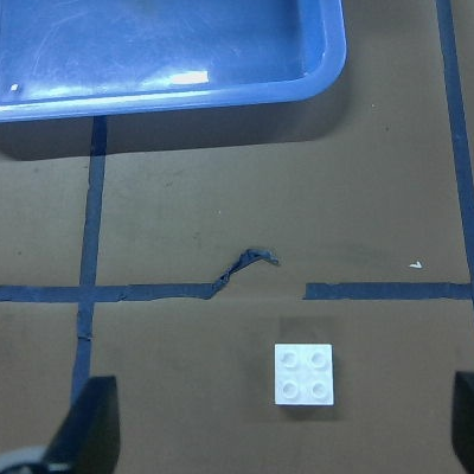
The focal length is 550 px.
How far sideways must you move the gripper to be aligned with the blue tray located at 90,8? Roughly 0.122m left for the blue tray located at 90,8.
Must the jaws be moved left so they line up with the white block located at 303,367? no
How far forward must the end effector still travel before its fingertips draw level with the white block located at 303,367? 0.139m in the pointing direction.
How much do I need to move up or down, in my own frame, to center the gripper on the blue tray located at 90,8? That's 0.161m up, gripper frame.
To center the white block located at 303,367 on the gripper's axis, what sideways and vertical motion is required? The alignment correction needed for the white block located at 303,367 in the tool frame is 0.022m right and 0.056m down.
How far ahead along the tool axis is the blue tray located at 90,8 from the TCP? Around 0.257m to go.
